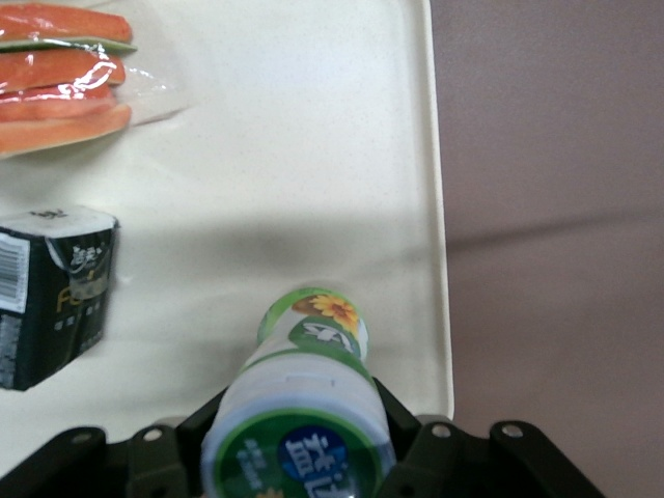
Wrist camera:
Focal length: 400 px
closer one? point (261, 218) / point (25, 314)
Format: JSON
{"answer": "point (25, 314)"}
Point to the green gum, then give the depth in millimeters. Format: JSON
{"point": [307, 398], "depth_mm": 98}
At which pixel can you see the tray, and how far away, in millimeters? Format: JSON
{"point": [311, 156], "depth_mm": 200}
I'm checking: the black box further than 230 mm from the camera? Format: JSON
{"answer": false}
